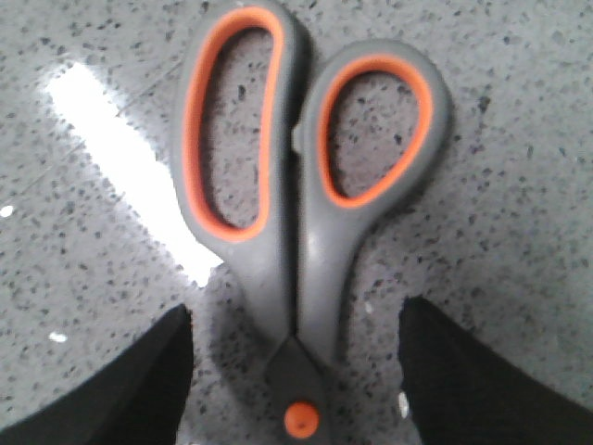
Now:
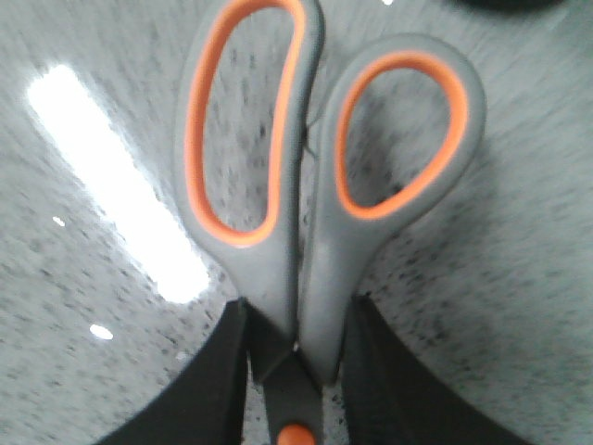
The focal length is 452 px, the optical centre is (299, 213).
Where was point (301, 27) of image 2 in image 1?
moved
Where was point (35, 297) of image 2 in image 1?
out of view
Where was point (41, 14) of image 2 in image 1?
out of view
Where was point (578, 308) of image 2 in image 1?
out of view
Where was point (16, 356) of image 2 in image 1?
out of view
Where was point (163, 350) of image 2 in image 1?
hidden
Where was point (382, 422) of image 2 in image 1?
on the gripper
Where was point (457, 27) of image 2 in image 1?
out of view
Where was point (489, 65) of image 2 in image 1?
out of view
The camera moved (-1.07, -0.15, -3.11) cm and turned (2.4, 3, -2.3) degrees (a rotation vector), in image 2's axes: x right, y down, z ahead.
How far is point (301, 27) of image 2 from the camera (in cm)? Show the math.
Same point in image 1: it moved, so can't triangulate
Depth ≈ 10.2 cm
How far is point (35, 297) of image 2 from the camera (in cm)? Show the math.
Same point in image 1: out of view, so can't triangulate
Depth ≈ 16.8 cm
